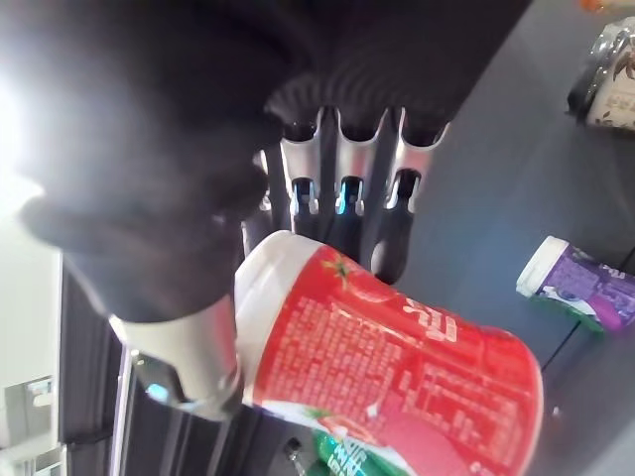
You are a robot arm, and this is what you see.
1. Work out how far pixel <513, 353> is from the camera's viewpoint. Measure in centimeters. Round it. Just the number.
9
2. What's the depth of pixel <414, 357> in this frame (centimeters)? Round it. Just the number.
9
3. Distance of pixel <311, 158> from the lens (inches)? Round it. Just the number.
5
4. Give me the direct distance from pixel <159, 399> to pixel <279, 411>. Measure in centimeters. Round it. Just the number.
4
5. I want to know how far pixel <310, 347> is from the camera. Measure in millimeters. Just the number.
91
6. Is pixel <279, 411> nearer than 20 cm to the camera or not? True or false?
true
